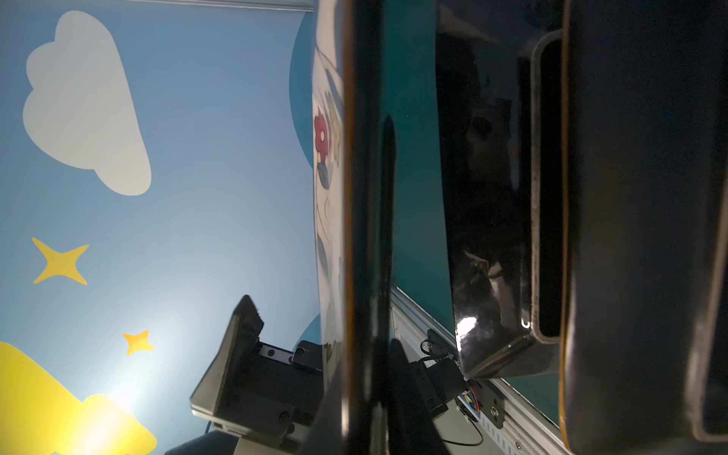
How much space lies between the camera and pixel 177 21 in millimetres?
516

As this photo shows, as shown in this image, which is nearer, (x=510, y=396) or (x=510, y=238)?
(x=510, y=238)

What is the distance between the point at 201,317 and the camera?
615 mm

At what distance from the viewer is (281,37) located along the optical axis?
0.599 meters

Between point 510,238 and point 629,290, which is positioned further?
point 510,238

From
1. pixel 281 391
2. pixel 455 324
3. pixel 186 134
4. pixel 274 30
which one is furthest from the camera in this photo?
pixel 274 30

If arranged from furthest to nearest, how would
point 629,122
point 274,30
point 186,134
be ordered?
point 274,30 > point 186,134 > point 629,122

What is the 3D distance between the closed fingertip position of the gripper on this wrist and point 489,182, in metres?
0.094

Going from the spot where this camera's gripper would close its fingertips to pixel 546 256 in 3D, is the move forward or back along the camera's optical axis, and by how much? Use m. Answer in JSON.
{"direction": "forward", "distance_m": 0.031}

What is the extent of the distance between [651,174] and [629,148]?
1.0 cm

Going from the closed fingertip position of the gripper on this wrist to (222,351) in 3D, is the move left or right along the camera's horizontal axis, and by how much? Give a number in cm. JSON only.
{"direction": "left", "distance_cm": 9.1}

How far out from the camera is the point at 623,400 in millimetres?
98

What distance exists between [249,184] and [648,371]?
25.91 inches

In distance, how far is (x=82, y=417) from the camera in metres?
0.550

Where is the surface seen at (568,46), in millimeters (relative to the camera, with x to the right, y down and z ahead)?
(66, -49, 82)

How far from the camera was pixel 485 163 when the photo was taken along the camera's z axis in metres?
0.126

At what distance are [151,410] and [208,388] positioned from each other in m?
0.682

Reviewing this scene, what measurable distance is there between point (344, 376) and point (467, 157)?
108mm

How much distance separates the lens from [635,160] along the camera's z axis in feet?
0.261

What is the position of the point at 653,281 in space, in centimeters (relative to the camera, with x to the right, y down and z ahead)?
(9.7, 2.4, 8.5)

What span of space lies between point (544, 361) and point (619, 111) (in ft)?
0.445

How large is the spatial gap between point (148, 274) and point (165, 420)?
34.9cm

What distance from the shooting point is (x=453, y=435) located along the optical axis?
61.1cm

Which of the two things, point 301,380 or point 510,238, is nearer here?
point 510,238

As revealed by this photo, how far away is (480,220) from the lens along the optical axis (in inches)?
5.23

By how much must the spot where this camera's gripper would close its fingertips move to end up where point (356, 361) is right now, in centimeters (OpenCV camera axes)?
(-0.1, -1.5, -3.2)

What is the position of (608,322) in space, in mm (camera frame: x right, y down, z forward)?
(89, 40, 93)
